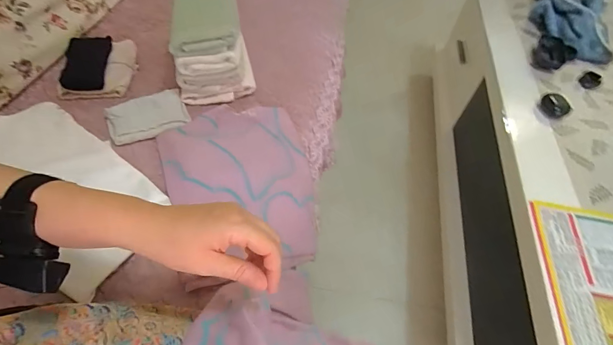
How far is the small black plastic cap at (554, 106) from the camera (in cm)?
66.7
